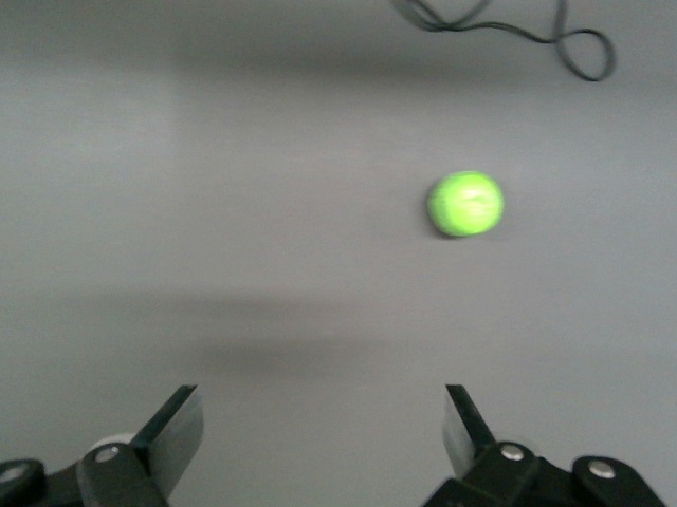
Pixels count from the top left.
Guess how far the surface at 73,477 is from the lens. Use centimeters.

10.3 cm.

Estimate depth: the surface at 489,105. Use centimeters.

47.9 cm.

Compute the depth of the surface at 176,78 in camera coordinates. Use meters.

0.481 m.

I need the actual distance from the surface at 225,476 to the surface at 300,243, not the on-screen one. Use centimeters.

33.8 cm.

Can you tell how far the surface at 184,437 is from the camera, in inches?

5.3 in.

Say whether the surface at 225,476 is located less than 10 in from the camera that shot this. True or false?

False.

